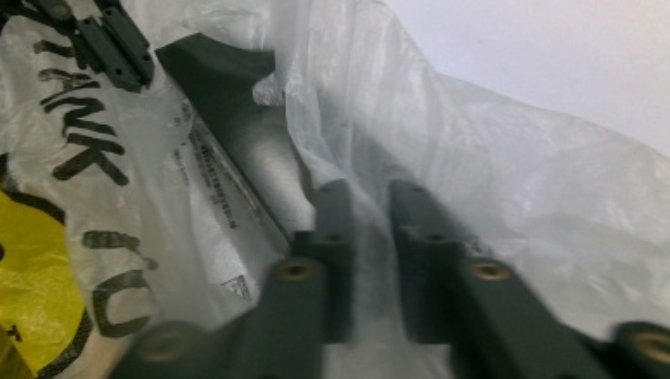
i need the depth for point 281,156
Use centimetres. It's 16.6 centimetres away.
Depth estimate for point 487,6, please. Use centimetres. I'd say 28.9 centimetres.
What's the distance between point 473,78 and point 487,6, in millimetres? It comes to 90 millimetres.
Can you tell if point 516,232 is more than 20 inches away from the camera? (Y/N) N
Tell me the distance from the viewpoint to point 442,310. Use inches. It's 3.0 inches away.
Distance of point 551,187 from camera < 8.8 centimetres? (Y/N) N
